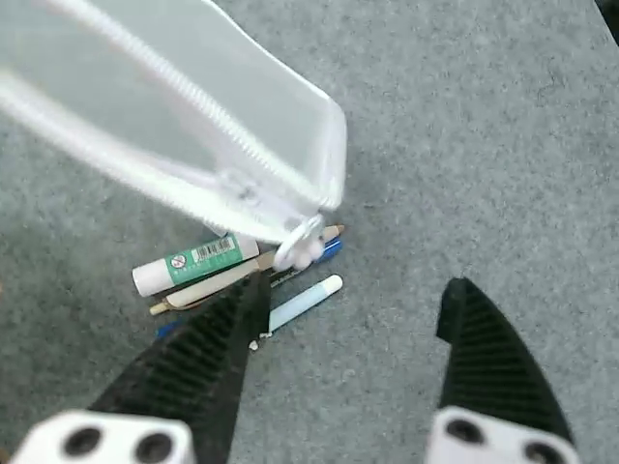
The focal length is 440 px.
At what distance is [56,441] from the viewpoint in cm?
7.0

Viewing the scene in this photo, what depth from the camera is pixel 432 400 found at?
1.080 ft

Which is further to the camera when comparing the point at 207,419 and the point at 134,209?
the point at 134,209

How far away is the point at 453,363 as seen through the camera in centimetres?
10.0

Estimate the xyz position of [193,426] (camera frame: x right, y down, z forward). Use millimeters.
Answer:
(-19, 35, 78)

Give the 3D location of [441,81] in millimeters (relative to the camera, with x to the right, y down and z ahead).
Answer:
(105, -111, 336)

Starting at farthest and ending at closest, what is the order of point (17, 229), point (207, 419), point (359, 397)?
point (359, 397), point (17, 229), point (207, 419)

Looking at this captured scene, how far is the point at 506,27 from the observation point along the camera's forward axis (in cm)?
34.9

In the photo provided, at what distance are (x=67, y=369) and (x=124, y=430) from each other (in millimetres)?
242

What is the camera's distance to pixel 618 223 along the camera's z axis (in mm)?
365

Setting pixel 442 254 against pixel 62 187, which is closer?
pixel 62 187

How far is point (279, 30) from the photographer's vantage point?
12.22 inches

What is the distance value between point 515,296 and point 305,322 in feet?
0.547

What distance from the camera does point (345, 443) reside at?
1.033 ft

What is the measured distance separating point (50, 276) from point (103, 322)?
4.2 cm

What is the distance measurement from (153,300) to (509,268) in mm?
264

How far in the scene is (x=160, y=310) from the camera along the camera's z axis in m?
0.284

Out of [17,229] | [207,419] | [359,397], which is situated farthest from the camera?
[359,397]

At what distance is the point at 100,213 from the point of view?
11.08 inches

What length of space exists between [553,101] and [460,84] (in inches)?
3.26

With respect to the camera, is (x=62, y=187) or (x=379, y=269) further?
(x=379, y=269)

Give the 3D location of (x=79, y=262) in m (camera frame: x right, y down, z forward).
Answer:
(-0.141, 0.022, 0.278)
